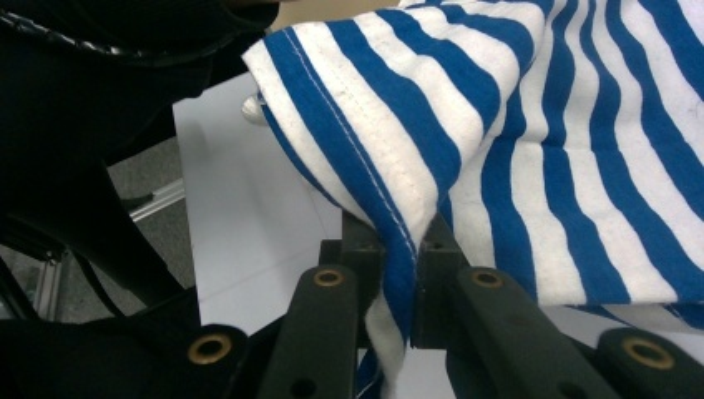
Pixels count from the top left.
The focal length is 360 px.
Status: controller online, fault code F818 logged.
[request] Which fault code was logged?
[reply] F818
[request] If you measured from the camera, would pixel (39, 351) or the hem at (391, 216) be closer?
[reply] the hem at (391, 216)
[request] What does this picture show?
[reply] A dark gripper is holding part of a blue and white striped cloth over a white surface.
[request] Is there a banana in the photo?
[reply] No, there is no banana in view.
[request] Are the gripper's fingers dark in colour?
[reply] Yes, they are.
